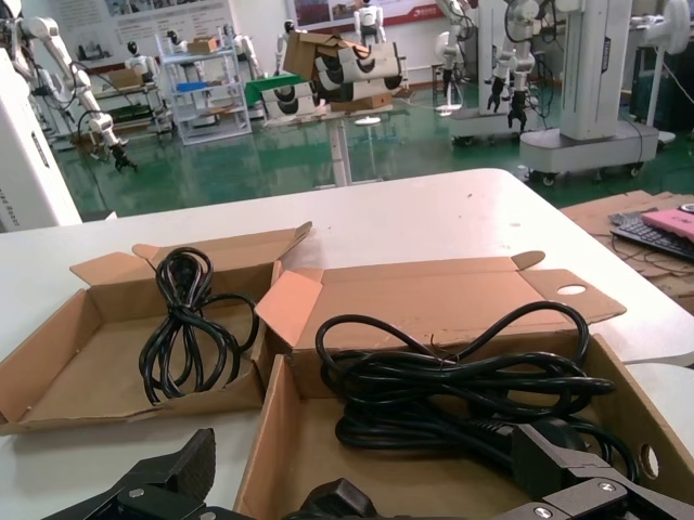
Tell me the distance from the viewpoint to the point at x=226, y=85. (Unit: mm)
4725

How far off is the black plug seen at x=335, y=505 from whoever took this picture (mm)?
242

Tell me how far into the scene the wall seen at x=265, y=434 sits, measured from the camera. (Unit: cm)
28.5

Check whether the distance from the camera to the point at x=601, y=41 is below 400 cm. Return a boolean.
true

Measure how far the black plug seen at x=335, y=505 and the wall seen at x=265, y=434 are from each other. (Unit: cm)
6.9

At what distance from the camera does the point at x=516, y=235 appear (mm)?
585

